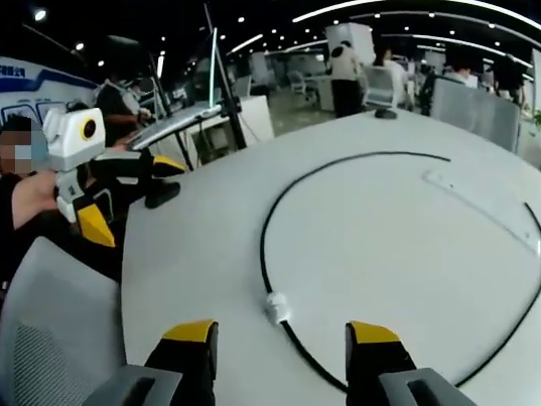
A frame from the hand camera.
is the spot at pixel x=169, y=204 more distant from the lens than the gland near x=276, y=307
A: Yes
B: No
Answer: A
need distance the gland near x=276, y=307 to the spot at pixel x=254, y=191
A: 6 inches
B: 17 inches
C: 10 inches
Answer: C
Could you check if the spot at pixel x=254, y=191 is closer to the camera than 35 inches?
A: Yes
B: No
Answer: A
